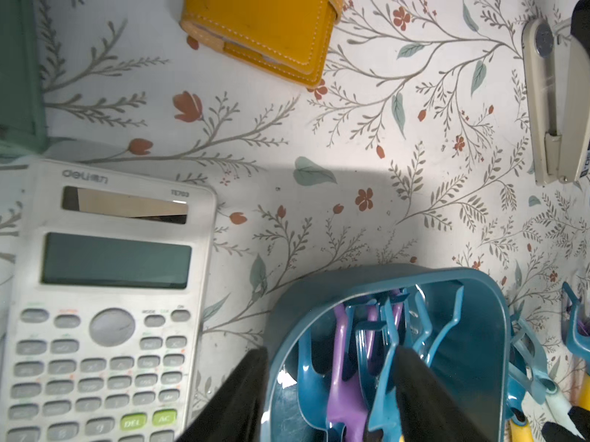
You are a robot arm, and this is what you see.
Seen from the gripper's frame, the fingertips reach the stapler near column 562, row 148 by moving 230 mm right, 38 mm up and 183 mm forward.
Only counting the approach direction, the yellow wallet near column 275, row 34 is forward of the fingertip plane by 103 mm.
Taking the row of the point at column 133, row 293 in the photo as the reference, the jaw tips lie below it.
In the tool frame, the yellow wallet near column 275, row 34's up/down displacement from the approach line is 112 mm up.
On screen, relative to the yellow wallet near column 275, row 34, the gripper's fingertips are lower.
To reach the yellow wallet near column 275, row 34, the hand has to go left.
